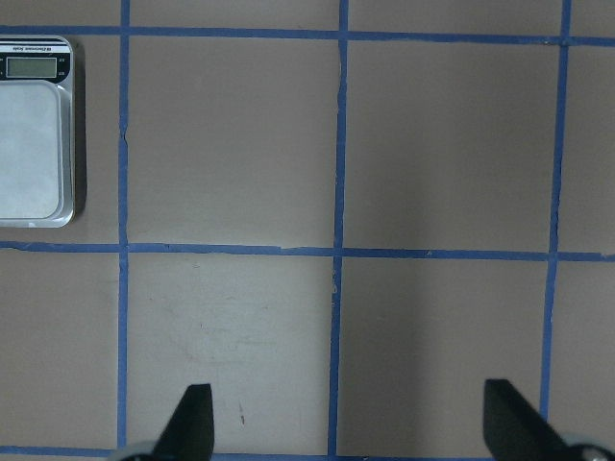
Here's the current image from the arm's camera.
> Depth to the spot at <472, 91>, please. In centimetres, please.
Somewhere near 49.0cm.
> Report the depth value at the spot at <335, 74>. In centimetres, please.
49.0cm.
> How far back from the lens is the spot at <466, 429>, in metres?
Depth: 0.505m.
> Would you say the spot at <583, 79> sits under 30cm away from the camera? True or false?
false
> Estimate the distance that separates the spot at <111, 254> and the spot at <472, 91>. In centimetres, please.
roughly 43.8cm
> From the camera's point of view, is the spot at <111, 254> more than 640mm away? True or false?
false
